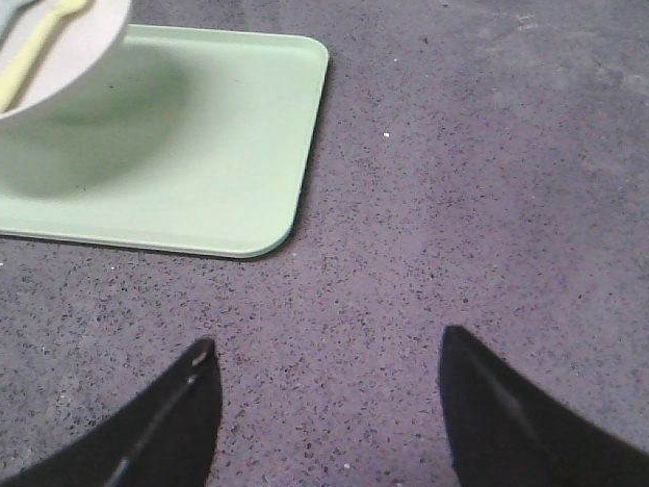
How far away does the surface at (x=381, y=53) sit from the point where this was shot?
50.5 cm
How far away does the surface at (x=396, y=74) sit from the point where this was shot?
48.2 cm
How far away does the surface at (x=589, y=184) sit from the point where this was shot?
39.3 cm
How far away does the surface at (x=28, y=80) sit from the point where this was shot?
34.7 cm
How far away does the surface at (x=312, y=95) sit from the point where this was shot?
45.8 cm
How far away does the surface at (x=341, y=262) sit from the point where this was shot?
34.9 cm
